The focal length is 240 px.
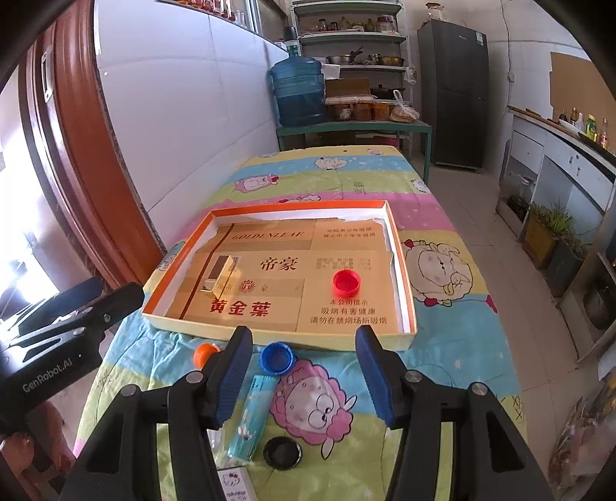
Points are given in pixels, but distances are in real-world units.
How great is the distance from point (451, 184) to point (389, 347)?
191.1cm

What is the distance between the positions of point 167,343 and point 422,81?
2.522 metres

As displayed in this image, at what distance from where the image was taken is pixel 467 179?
160.5cm

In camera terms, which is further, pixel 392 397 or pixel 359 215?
pixel 359 215

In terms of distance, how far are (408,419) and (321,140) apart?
2.032 meters

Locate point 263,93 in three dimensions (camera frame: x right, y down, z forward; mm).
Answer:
(-197, -817, 859)

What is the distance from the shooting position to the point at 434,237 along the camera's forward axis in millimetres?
313

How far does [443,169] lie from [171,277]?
2.284 m

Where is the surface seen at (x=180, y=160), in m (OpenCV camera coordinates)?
(-0.273, -0.236, 0.423)

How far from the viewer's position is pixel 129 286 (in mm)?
124

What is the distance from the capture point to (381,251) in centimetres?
29.6

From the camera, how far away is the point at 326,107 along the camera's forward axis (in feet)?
3.375

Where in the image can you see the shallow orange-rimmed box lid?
[359, 254]

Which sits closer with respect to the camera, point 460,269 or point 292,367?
point 292,367

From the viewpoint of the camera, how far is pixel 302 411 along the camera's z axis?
175 mm

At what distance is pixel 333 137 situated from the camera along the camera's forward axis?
5.633 ft

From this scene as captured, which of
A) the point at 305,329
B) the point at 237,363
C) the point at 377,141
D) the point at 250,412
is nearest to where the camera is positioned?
the point at 237,363

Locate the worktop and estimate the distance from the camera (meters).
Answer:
[442, 331], 0.207 meters

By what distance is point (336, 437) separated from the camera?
0.505 ft

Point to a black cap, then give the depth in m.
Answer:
(281,452), 0.147 m

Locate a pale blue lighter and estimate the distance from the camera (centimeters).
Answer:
(250, 415), 16.7 centimeters

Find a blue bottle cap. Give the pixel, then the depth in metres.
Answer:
(276, 357), 0.210 metres
